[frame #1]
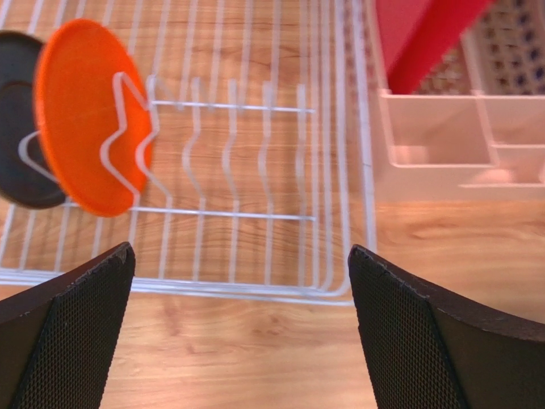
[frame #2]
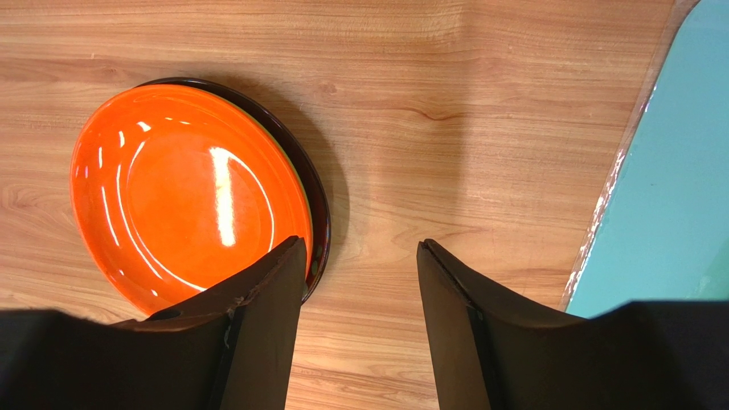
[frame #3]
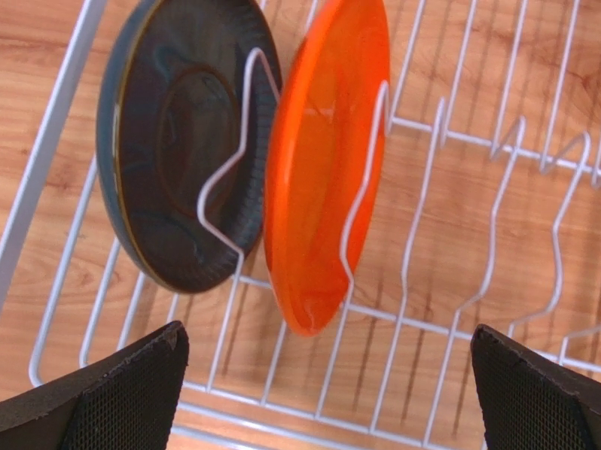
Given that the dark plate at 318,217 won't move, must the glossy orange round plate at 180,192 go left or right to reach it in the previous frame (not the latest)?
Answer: Right.
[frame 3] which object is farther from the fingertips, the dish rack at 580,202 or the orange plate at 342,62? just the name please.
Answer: The dish rack.
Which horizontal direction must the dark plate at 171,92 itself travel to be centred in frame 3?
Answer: Right.
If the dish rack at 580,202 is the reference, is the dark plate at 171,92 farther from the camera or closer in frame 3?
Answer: Closer.
